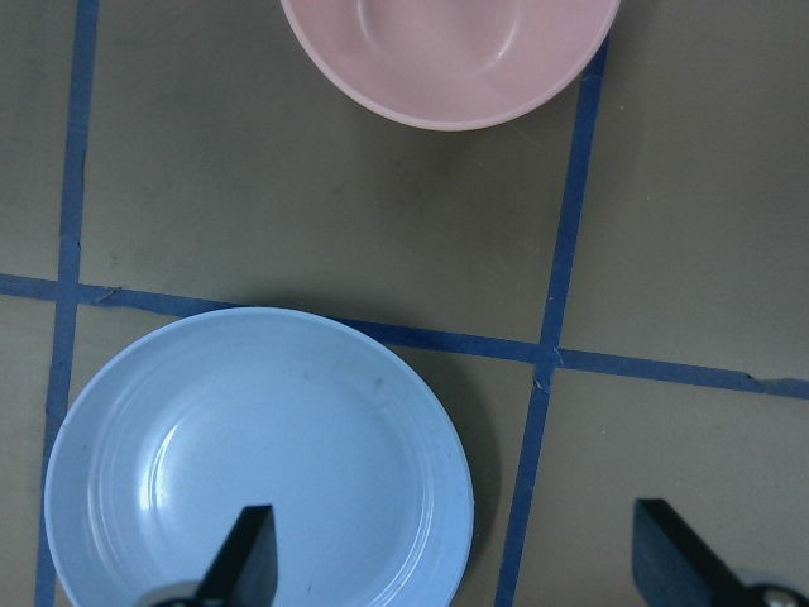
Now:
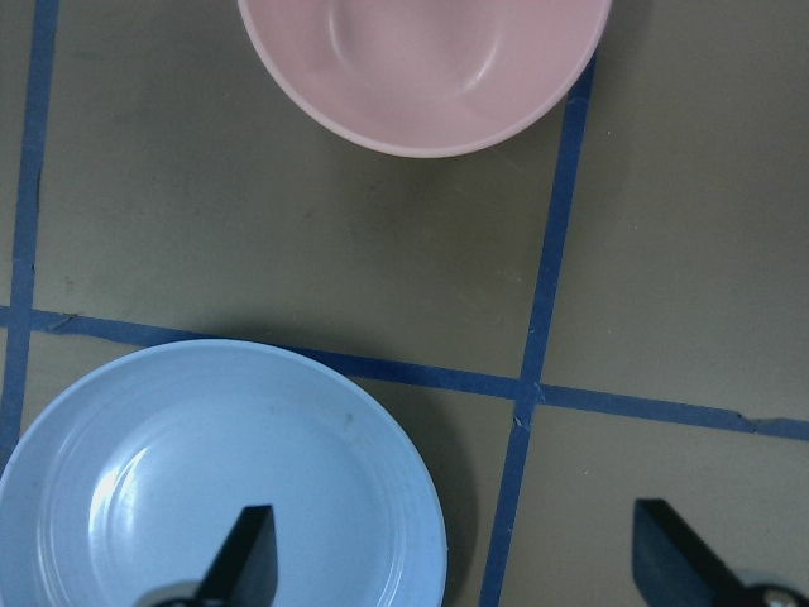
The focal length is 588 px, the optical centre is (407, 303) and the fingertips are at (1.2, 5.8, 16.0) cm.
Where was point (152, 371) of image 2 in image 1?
[192, 339]
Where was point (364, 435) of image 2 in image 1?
[394, 398]
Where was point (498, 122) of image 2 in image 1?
[518, 97]
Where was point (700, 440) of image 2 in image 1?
[711, 400]
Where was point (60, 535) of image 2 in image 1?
[108, 495]
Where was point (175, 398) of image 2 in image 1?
[214, 366]
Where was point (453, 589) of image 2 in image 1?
[479, 542]
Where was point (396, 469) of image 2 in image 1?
[424, 430]
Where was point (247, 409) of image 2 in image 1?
[281, 374]
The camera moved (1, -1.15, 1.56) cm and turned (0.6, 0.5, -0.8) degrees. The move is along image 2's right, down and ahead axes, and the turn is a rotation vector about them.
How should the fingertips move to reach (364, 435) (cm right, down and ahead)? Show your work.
Match in image 1: (394, 398)
Lens distortion: small
Corrected for the turn = (394, 398) rotated by (-0.6, -0.5, 0.8) degrees = (387, 404)
Disparity in y = 404 - 435 = -31 px
Pixels from centre = 404 - 303 = 101 px
Depth = (focal length * move down - pixels from centre * move ahead) / disparity = (588 * (-1.15) - 101 * 1.56) / (-31) = (-676.2 - 157.56) / (-31) = -833.76 / (-31) = 26.9 cm
Right of the camera = (x - centre x) * depth / focal length = (364 - 407) * 26.9 / 588 = -2.0 cm
Down from the camera = (y - centre y) * depth / focal length = (435 - 303) * 26.9 / 588 = 6.0 cm
Offset = (right, down, depth) - fingertips = (-2.0, 6.0, 26.9) - (1.2, 5.8, 16.0) = (-3.2, 0.2, 10.9) cm
Would the fingertips close on that exact spot? no
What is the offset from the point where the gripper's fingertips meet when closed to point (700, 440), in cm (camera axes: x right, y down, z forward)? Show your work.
Match in image 1: (711, 400)
Lens distortion: small
Corrected for the turn = (711, 400) rotated by (-0.6, -0.5, 0.8) degrees = (704, 410)
Disparity in y = 410 - 440 = -30 px
Pixels from centre = 410 - 303 = 107 px
Depth = (focal length * move down - pixels from centre * move ahead) / disparity = (588 * (-1.15) - 107 * 1.56) / (-30) = (-676.2 - 166.92) / (-30) = -843.12 / (-30) = 28.1 cm
Right of the camera = (x - centre x) * depth / focal length = (700 - 407) * 28.1 / 588 = 14.0 cm
Down from the camera = (y - centre y) * depth / focal length = (440 - 303) * 28.1 / 588 = 6.5 cm
Offset = (right, down, depth) - fingertips = (14.0, 6.5, 28.1) - (1.2, 5.8, 16.0) = (12.8, 0.7, 12.1) cm
Would the fingertips close on that exact spot? no
